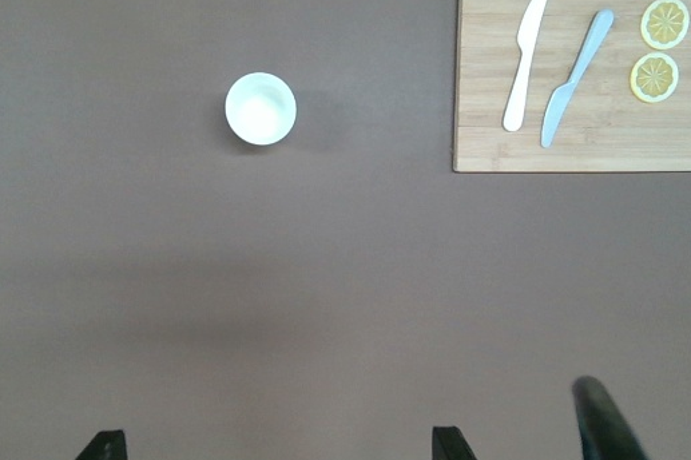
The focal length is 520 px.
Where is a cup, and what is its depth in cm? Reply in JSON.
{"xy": [261, 100], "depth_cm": 57.0}
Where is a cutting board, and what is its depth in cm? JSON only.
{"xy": [611, 131], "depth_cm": 64.6}
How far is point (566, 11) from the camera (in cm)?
62.0
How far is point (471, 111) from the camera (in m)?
0.63
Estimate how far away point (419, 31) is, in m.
0.63
